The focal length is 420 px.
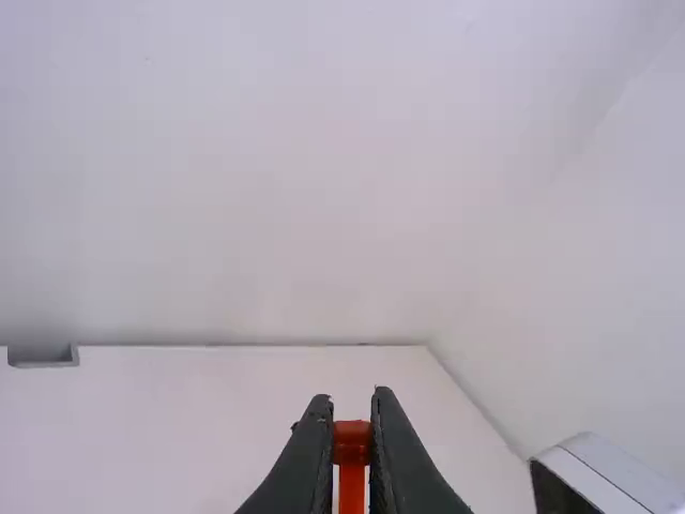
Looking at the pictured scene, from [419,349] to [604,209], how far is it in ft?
1.672

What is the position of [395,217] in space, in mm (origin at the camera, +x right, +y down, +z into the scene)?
(74, -73, 707)

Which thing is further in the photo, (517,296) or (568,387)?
(517,296)

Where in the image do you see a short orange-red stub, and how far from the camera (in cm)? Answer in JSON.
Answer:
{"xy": [352, 448], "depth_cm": 7.9}

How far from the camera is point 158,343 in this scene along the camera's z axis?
1.936 feet

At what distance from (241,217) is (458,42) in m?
0.370

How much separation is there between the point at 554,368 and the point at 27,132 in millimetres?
916

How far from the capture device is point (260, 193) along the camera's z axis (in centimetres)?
53.0

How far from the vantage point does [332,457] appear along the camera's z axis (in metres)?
0.083

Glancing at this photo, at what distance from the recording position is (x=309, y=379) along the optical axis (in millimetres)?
695

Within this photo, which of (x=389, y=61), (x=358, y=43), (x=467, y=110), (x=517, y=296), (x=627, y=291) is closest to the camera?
(x=358, y=43)

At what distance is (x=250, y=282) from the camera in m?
0.614

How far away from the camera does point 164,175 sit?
449 mm

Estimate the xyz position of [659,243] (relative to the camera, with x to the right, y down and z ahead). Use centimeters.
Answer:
(56.6, -3.2, 76.0)

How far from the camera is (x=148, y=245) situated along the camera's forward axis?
48.9 cm

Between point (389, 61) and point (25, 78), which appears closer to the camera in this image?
point (25, 78)

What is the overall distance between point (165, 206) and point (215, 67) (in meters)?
0.161

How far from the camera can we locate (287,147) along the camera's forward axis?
1.677 feet
